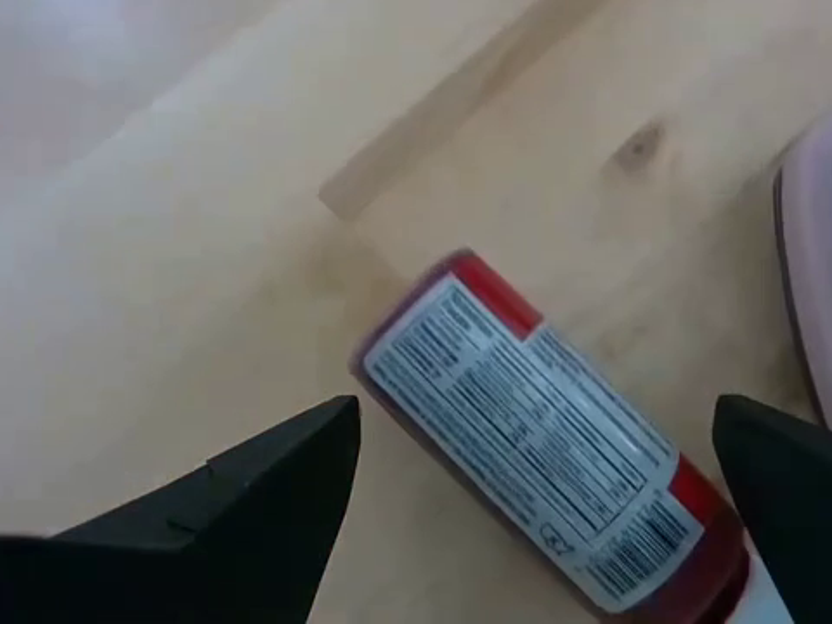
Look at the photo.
> How far off is the small red bottle from whoever took this picture?
0.10 meters
